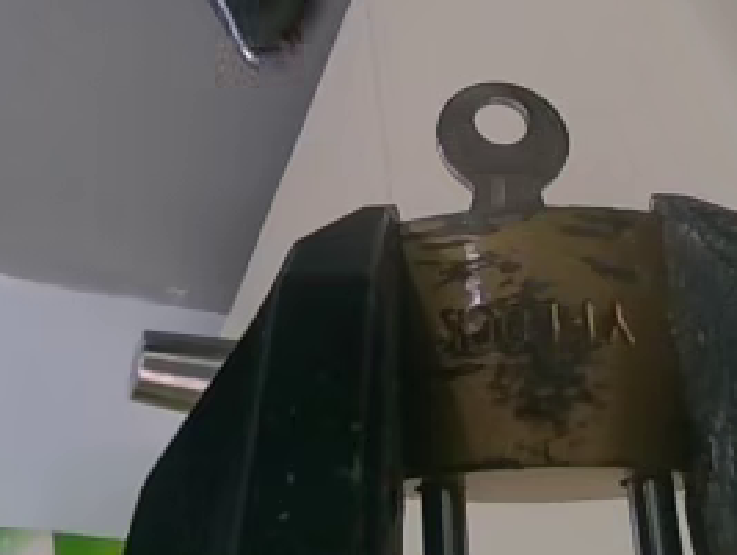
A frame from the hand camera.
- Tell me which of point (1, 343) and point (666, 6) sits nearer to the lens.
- Point (666, 6).
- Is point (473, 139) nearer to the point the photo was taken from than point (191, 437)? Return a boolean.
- False
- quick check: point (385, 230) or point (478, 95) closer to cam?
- Point (385, 230).
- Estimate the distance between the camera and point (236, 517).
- Around 6.5 cm.
